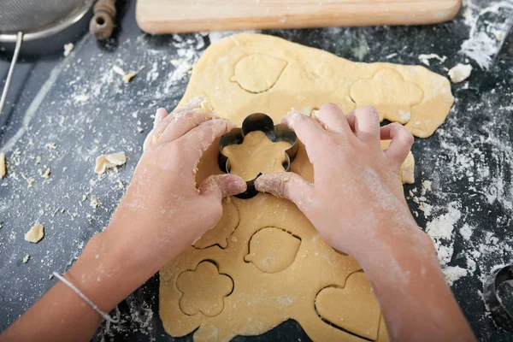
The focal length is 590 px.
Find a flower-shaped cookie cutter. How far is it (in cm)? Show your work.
Pixel: (270, 133)
Endpoints: (221, 168), (286, 126)
Span in the image = sqrt((286 - 221)^2 + (168 - 126)^2) = 77 px
Physical span: about 6.3 cm
Depth = focal length * physical span / span in the image = 590 * 6.3 / 77 = 48.3 cm
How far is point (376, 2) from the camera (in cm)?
53.9
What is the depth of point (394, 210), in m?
0.401
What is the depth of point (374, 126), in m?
0.437
